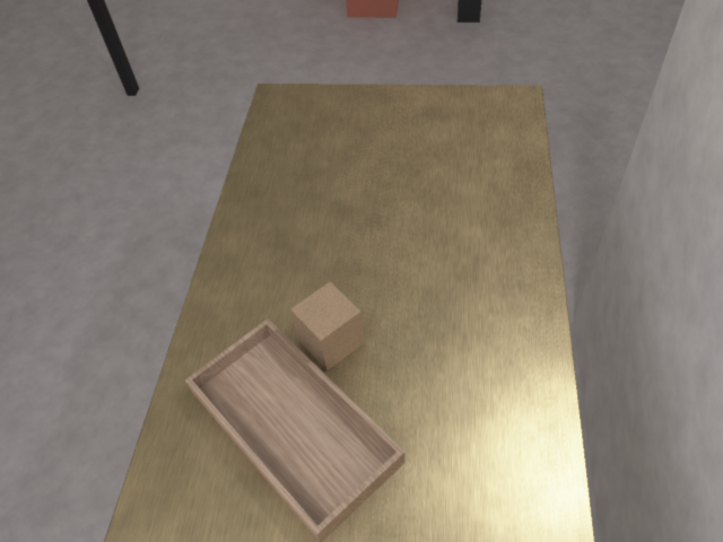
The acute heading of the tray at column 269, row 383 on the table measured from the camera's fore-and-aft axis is 38°.
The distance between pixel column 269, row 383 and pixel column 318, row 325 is 0.104 m.
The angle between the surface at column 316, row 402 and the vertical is 90°.
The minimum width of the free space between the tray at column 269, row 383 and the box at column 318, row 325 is 0.014 m.
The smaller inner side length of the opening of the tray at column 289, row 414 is 0.116 m.
